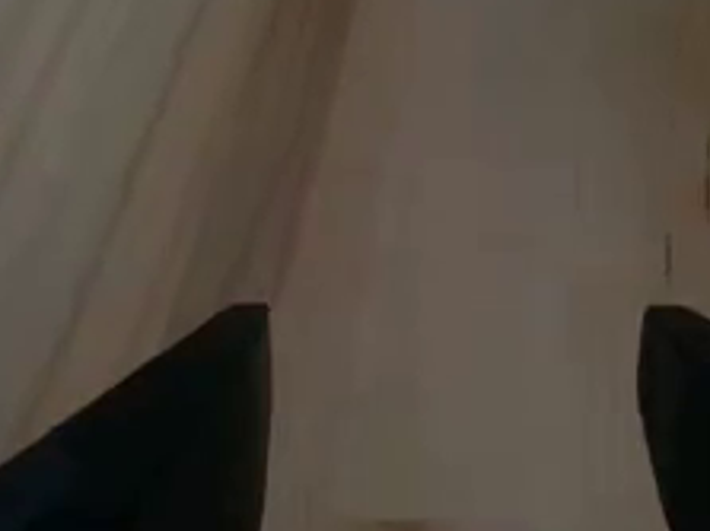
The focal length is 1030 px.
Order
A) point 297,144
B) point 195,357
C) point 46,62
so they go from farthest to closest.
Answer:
point 46,62
point 297,144
point 195,357

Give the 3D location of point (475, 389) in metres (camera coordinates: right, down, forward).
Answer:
(0.027, 0.027, 0.232)

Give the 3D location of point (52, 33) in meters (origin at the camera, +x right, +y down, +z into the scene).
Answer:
(-0.095, -0.073, 0.320)

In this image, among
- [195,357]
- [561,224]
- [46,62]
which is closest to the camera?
[195,357]

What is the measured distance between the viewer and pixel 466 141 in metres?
0.275

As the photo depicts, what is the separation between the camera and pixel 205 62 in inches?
12.00

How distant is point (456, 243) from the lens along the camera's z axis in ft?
0.840

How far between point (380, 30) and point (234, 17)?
47 millimetres

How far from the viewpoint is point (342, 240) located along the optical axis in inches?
10.26

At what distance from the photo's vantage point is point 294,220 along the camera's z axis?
0.872ft

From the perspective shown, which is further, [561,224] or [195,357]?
[561,224]

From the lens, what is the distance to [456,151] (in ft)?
0.898

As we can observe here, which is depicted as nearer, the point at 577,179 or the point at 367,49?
the point at 577,179

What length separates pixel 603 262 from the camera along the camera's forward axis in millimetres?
248

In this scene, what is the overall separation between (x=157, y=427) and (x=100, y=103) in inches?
9.36

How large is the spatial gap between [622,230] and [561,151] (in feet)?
0.098

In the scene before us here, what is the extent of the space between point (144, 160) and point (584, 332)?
0.127 meters

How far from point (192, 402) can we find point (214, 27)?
24.9cm

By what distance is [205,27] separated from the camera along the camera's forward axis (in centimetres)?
31.4

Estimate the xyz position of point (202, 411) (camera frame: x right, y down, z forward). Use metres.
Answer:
(-0.012, 0.011, 0.079)

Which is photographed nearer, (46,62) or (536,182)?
(536,182)

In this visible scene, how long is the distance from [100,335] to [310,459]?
62 millimetres

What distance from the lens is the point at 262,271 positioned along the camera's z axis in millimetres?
257
